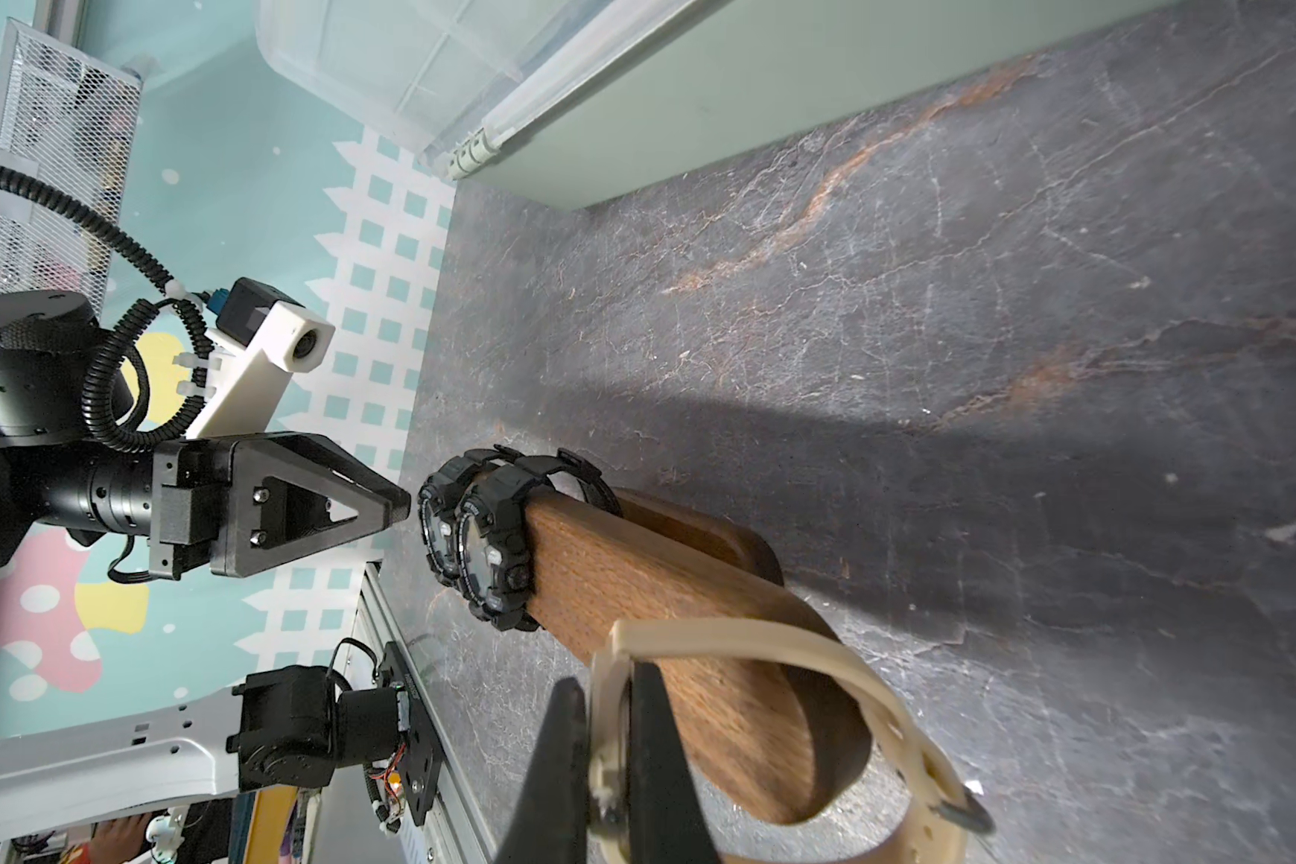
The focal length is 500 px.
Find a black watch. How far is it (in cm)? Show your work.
Position in the image: (446, 486)
Opposite edges: (426, 559), (483, 448)
Apparent size = sqrt((483 - 426)^2 + (559 - 448)^2) = 125 px
Physical size ≈ 6.5 cm
Distance from the camera = focal length * physical size / apparent size = 500 * 6.5 / 125 = 26.0 cm
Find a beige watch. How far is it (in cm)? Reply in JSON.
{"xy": [923, 848], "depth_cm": 10.4}
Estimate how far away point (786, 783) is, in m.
0.11
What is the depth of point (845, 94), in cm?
20.1
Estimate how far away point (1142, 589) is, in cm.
12.8
